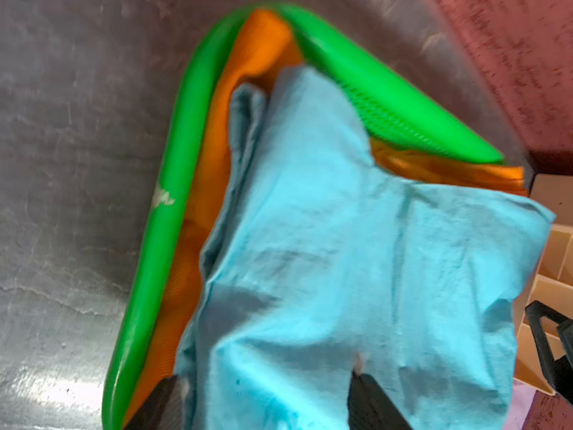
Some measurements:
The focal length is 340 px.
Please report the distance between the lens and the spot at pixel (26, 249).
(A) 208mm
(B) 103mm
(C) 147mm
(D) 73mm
(A)
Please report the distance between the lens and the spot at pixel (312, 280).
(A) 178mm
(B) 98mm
(A)
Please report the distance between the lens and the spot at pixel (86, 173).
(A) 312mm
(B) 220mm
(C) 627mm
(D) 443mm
(B)
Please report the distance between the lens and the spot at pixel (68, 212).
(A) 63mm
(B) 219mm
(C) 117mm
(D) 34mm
(B)
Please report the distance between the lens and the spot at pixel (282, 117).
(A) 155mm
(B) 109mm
(A)
